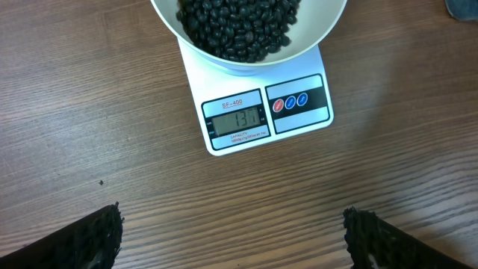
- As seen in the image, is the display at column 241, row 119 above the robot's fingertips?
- yes
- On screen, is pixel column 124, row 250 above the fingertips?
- no
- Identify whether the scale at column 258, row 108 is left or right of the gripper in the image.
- right
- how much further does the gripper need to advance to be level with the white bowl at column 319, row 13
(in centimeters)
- approx. 17.7 cm
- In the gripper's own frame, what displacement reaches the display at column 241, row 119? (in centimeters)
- 0.2 cm right, 3.2 cm down and 18.0 cm forward
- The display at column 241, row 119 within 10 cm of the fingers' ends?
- no
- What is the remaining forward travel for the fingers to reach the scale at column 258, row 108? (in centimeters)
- approx. 18.6 cm
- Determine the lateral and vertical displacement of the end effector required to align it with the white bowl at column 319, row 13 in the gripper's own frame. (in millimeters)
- 73 mm right and 75 mm up
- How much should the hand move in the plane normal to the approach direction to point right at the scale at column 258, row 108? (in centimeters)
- 2.0 cm right and 2.1 cm down
